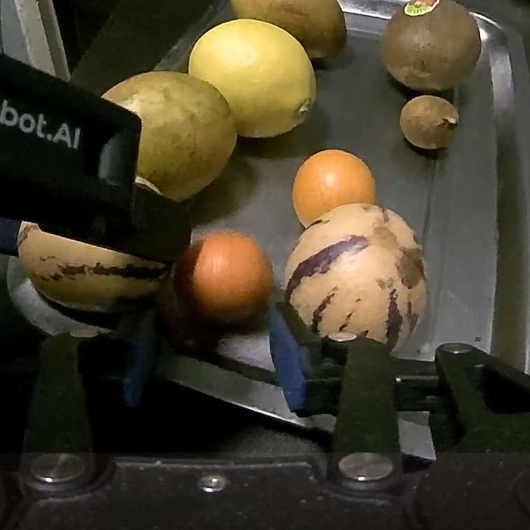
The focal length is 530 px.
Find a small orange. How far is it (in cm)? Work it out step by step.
Location: (333, 178)
Edge pixels: (292, 196), (369, 169)
Span in pixels = √((369 - 292)² + (196 - 169)²) = 82 px
Actual span ≈ 3.2 cm
Distance = focal length · actual span / span in pixels = 530 · 3.2 / 82 = 20.7 cm
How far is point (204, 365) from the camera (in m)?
0.163
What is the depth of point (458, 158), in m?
0.244
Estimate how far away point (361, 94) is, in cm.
28.4
